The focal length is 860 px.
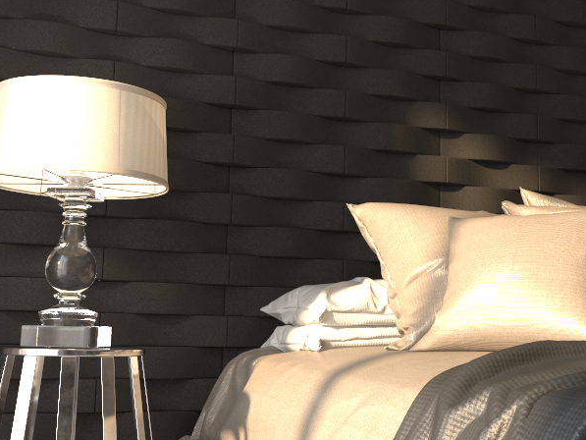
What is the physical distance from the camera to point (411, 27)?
3.15 meters

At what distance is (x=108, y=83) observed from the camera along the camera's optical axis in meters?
2.06

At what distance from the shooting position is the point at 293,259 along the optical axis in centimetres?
293

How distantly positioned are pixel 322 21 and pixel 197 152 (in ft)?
2.20

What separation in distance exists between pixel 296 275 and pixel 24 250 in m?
0.88

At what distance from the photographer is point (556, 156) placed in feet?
10.9

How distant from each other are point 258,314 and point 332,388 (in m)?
0.94

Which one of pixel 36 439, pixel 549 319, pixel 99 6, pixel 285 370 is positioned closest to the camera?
pixel 549 319

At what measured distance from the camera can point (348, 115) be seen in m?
3.02

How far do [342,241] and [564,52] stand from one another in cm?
122

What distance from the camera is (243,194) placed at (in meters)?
2.90

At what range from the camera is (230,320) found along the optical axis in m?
2.80

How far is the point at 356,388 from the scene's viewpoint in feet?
5.98

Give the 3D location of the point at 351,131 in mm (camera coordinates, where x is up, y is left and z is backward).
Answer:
(316, -210, -3057)

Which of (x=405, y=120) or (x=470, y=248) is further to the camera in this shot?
(x=405, y=120)

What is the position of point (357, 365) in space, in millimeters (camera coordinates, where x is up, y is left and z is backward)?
(-339, -151, -2015)

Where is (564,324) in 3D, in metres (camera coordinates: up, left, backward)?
(-0.23, -0.60, -1.90)

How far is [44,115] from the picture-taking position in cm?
202

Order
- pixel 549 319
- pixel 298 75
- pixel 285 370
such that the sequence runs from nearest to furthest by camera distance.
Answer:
pixel 549 319, pixel 285 370, pixel 298 75

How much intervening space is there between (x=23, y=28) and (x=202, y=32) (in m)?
0.57

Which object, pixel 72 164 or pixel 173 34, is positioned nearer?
pixel 72 164

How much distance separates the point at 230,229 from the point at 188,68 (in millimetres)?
547
